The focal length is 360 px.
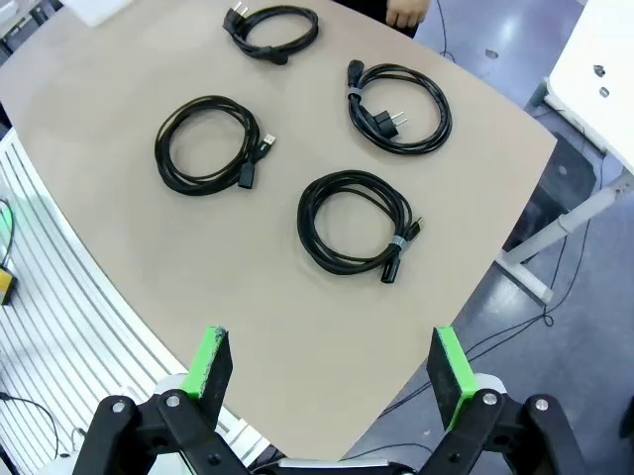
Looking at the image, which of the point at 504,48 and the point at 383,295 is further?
the point at 504,48

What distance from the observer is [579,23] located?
57.9 cm

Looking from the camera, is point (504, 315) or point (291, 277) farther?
point (504, 315)

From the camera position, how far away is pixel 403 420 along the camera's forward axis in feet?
3.823

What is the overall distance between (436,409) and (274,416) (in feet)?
3.353

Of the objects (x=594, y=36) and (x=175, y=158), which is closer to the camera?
(x=175, y=158)

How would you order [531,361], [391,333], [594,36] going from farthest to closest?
[531,361] > [594,36] > [391,333]

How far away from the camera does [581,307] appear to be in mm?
1220

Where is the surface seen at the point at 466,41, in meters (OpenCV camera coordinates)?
(0.841, -1.162, 1.685)

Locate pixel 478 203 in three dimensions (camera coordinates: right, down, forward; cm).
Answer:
(21.2, -5.5, 43.8)

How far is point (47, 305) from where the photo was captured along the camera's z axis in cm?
56.6

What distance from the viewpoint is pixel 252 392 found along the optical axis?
1.246 feet

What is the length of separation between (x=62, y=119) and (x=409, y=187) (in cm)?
62.0

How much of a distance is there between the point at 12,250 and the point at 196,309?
59.3 cm

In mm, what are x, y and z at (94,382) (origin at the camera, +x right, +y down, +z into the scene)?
(-402, 247, 520)

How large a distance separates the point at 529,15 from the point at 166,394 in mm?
2776

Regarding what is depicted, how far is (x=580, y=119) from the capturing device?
0.500 metres

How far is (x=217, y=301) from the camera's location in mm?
413

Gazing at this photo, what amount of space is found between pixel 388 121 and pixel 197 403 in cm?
42.7

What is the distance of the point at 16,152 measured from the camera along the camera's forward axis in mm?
691

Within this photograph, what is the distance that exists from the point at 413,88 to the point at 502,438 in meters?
0.512

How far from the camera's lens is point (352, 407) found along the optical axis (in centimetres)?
37.1

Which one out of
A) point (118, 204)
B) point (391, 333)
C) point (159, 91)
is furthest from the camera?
point (159, 91)
